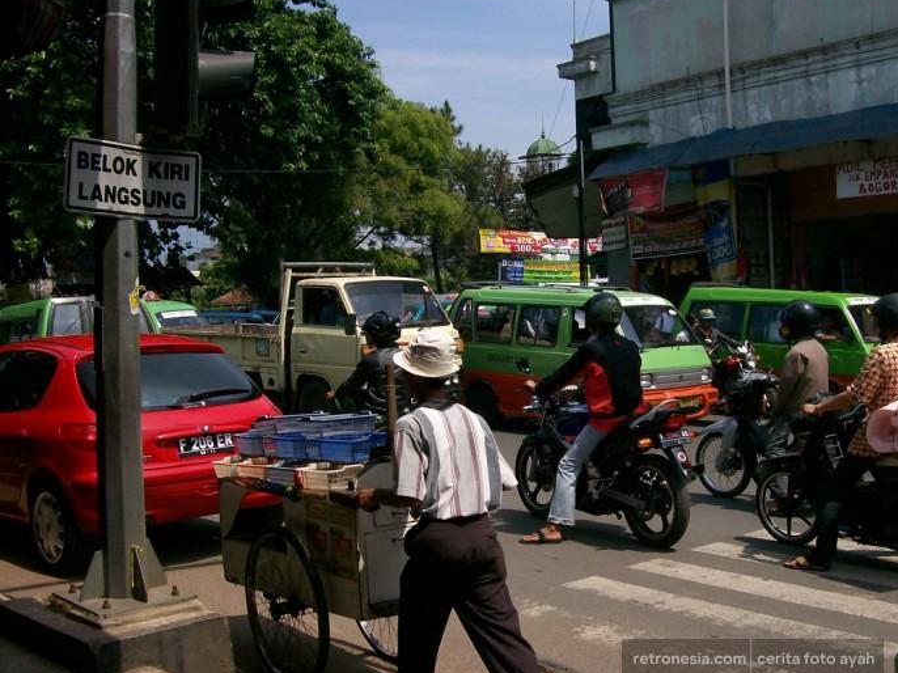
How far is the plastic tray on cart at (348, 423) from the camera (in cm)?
564.1
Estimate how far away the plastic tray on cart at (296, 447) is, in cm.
532.4
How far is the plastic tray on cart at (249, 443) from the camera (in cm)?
565.6
